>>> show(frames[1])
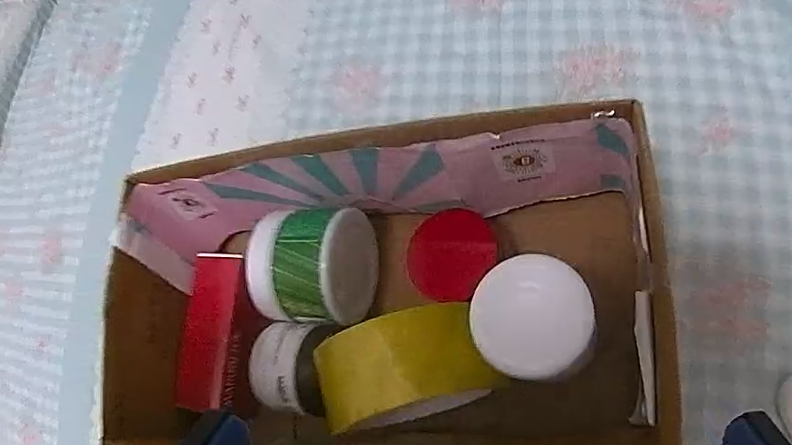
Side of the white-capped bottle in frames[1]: right.
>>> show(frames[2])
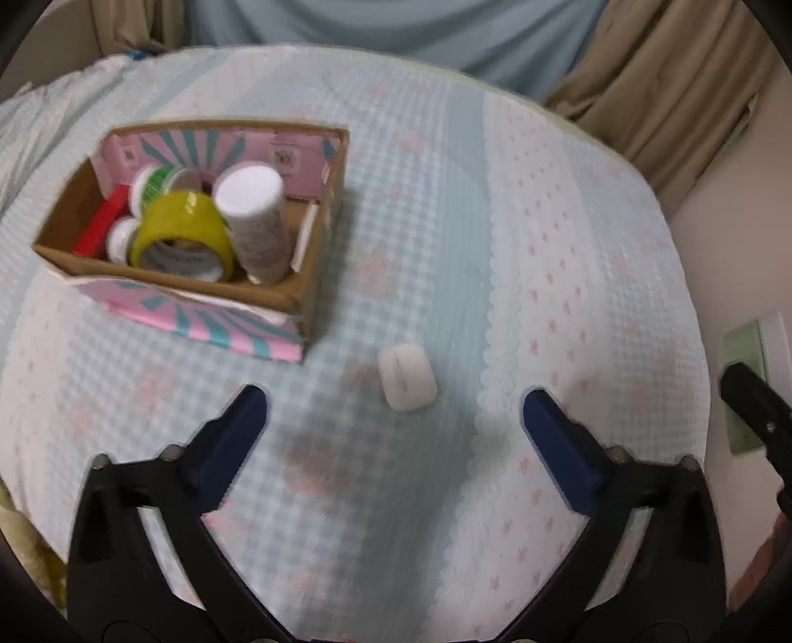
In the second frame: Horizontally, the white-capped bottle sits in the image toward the left.
